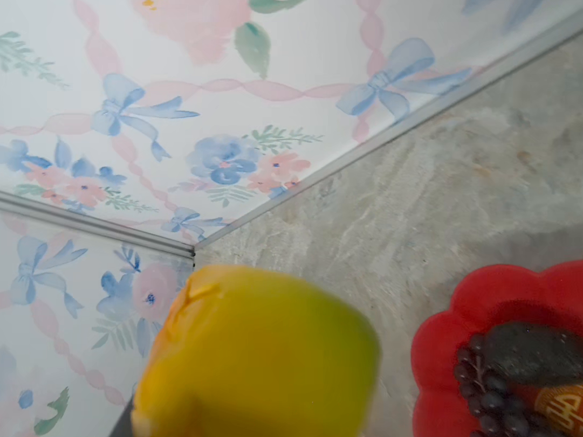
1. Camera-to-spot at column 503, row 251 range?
~0.455 metres
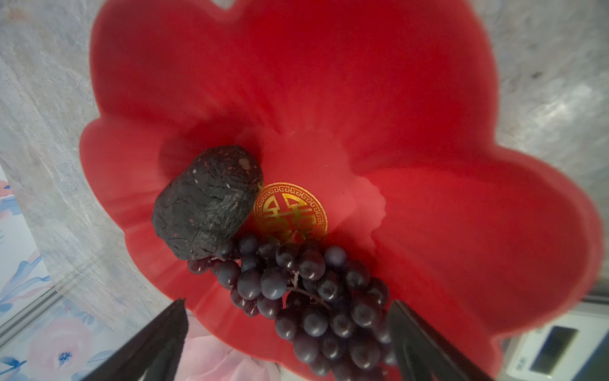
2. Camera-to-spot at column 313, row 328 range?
~0.143 metres
